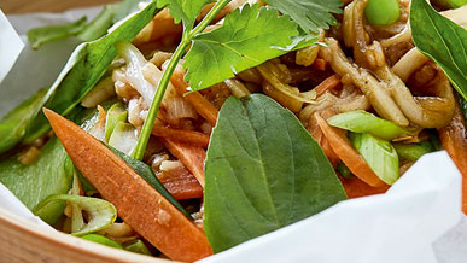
The distance of the herb stem seen at x=171, y=68 from the sliced carrot stick seen at x=132, y=194 is about 0.029 m.
The distance from the camera to the vegetable stir fry comes out to 0.335 m.
Between the herb stem and the spot at x=413, y=249, the one that comes first in depth is the spot at x=413, y=249.
